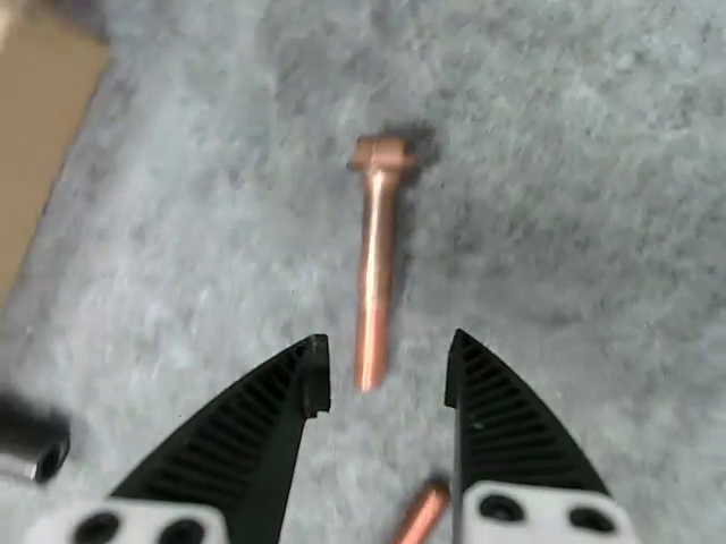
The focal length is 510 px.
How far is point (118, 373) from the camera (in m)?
0.183
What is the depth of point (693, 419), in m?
0.158
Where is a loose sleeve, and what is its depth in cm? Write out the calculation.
Location: (30, 448)
Opposite edges: (35, 404), (35, 482)
Apparent size = 482 - 404 = 78 px
Physical size ≈ 2.7 cm
Depth = focal length · physical size / apparent size = 510 · 2.7 / 78 = 17.7 cm
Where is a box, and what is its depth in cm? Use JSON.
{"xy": [32, 136], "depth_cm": 14.6}
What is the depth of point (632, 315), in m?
0.154
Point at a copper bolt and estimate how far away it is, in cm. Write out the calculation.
Location: (376, 266)
Opposite edges: (383, 136), (383, 377)
Apparent size = 377 - 136 = 241 px
Physical size ≈ 7.6 cm
Depth = focal length · physical size / apparent size = 510 · 7.6 / 241 = 16.1 cm
